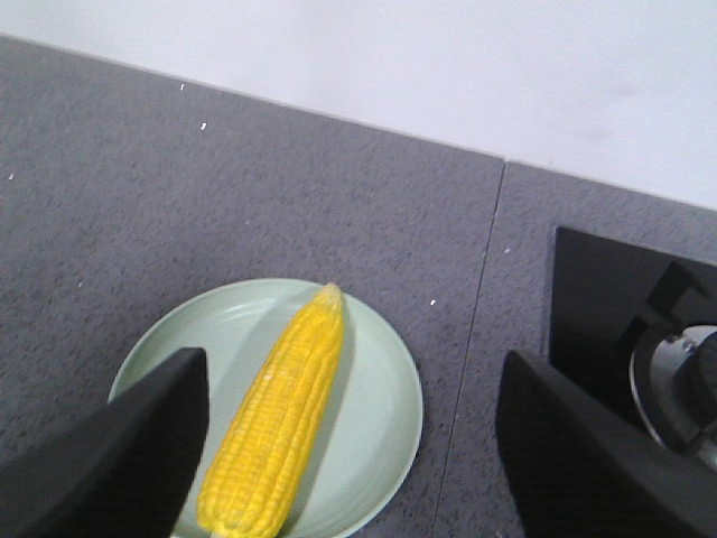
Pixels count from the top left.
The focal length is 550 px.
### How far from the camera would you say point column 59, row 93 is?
around 0.635 metres

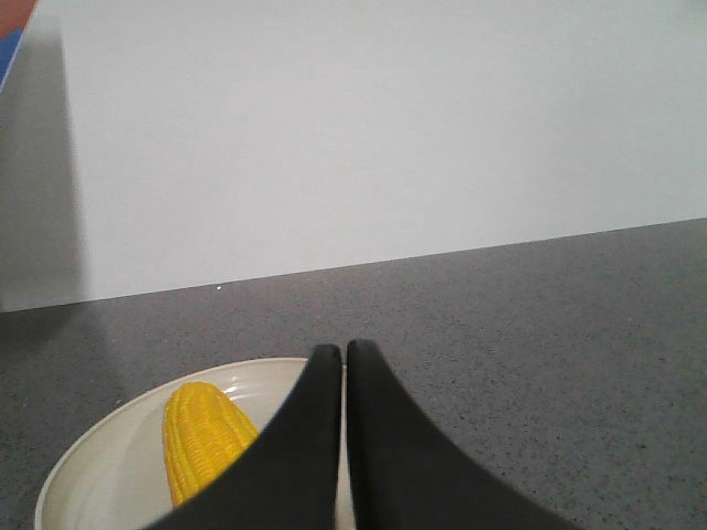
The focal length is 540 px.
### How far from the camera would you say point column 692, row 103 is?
around 0.671 metres

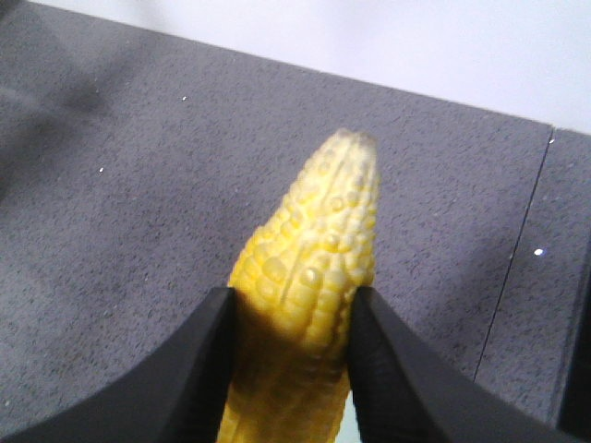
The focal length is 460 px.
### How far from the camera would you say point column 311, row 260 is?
around 0.112 metres

